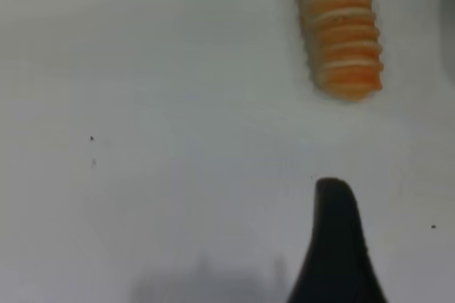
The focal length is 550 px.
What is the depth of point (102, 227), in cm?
45.2
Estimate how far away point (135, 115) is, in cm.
48.4
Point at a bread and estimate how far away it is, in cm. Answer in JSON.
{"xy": [338, 18], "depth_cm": 47.7}
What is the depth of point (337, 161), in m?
0.48
